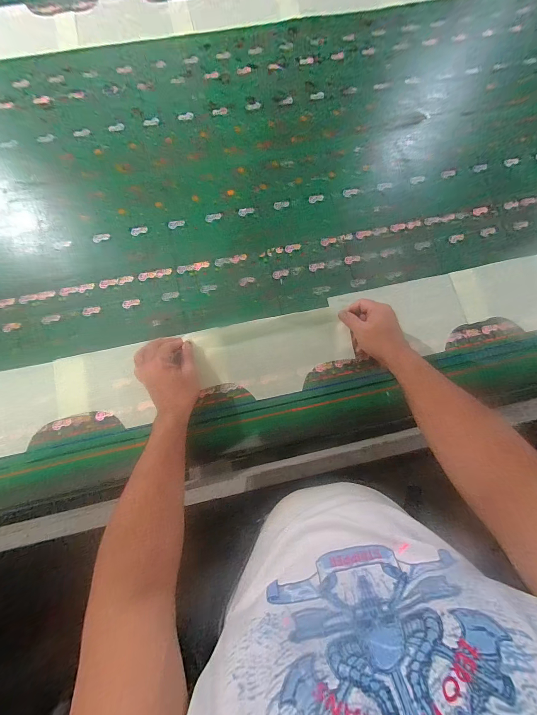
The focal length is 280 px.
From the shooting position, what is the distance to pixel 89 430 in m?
0.513

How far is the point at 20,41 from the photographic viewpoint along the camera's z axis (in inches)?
26.32

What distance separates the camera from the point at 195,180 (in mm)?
602

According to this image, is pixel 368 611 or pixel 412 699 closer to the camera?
pixel 412 699

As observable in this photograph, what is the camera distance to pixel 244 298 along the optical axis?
55.5cm

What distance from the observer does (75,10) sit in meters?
0.673

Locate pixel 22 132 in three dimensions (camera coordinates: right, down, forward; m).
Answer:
(-0.542, -0.498, 0.616)

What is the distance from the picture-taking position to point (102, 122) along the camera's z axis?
2.050 ft

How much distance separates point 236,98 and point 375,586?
91.8 cm

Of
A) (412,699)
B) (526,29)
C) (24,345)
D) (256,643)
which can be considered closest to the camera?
(412,699)

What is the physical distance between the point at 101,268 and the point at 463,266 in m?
0.751

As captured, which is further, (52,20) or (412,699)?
(52,20)

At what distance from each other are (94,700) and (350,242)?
27.77 inches

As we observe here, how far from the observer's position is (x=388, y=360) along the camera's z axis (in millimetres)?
464

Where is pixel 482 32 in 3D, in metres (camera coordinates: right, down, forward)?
(0.527, -0.802, 0.689)

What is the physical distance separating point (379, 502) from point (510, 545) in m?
0.139

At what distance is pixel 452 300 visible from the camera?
0.564 metres

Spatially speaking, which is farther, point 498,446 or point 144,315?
point 144,315

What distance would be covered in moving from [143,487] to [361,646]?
11.36 inches

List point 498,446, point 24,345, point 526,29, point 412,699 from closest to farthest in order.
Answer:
point 412,699 → point 498,446 → point 24,345 → point 526,29

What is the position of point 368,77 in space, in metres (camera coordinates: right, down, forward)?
(0.237, -0.665, 0.663)

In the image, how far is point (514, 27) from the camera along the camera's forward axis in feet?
2.284

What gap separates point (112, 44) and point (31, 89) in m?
0.214
